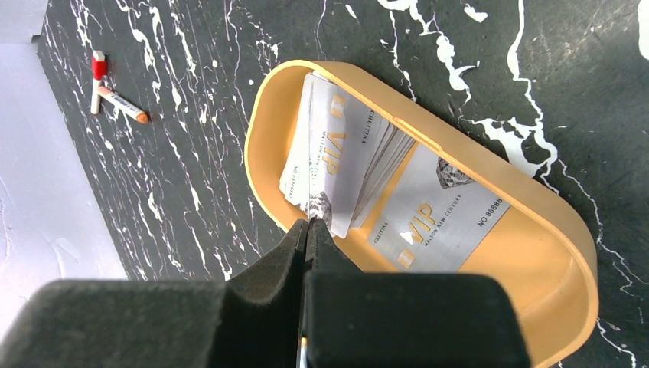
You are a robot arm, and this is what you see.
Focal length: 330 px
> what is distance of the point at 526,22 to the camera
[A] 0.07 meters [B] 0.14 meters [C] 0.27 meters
[B]
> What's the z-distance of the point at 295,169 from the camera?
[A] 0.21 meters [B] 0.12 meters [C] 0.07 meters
[A]
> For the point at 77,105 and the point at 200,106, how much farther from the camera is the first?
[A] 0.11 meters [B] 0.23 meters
[B]
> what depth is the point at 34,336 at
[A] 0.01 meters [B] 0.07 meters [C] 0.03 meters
[C]
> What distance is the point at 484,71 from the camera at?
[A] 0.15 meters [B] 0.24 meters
[A]
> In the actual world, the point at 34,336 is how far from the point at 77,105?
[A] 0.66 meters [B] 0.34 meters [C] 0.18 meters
[A]
